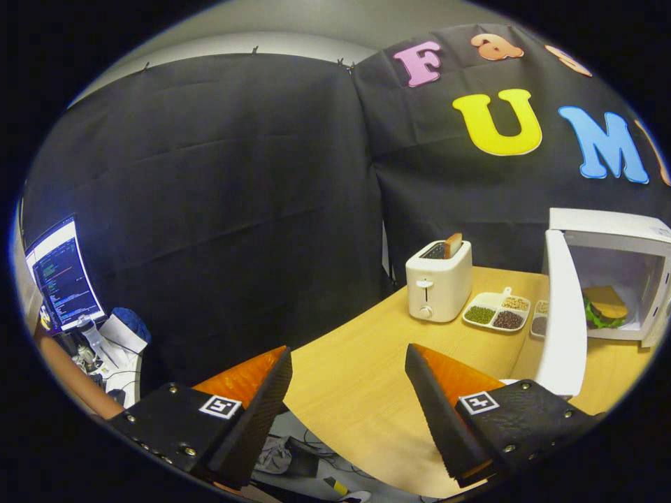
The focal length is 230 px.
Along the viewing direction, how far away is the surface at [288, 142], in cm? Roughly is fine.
76 centimeters

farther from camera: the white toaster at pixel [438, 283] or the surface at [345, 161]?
The surface at [345, 161]

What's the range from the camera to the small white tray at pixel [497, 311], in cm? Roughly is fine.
42 centimeters

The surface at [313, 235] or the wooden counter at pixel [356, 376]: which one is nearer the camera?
The wooden counter at pixel [356, 376]

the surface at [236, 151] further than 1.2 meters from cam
No

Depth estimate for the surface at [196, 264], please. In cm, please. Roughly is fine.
63 centimeters

